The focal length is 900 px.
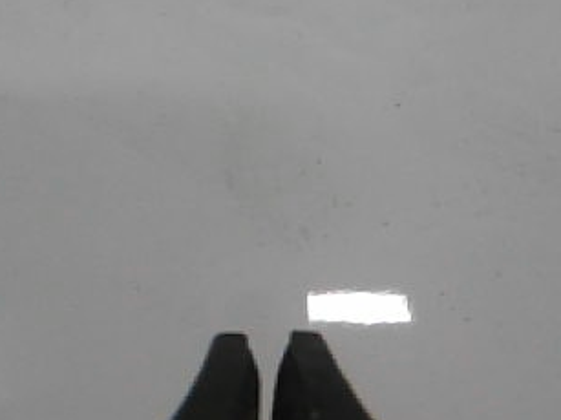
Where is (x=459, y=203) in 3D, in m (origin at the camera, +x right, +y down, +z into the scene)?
(0.031, -0.001, 0.157)

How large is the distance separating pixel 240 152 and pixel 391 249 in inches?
1.22

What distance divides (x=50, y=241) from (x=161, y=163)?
0.90 inches

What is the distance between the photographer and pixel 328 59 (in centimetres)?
15.6

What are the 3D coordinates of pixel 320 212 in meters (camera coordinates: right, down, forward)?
(0.007, 0.000, 0.155)

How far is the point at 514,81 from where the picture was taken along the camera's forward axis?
0.516 ft

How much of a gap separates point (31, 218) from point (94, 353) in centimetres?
2.5

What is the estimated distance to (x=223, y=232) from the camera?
15.4 cm

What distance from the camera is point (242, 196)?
0.15 m

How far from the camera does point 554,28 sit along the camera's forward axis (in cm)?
15.8

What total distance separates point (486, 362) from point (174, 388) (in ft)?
0.17

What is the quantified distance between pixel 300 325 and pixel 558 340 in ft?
0.14

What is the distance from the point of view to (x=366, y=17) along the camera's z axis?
0.16m

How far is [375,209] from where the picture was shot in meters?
0.16

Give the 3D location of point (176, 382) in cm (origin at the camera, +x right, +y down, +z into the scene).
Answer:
(-1.8, 2.9, 15.4)

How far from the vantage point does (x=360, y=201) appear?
0.511 feet

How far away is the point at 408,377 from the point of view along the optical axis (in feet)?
0.51
